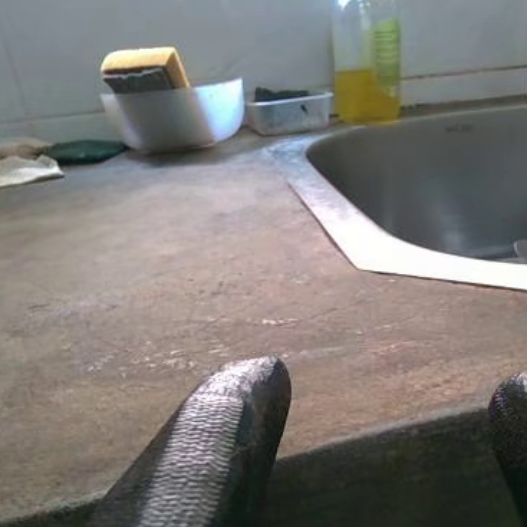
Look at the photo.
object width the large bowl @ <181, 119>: 5.3 cm.
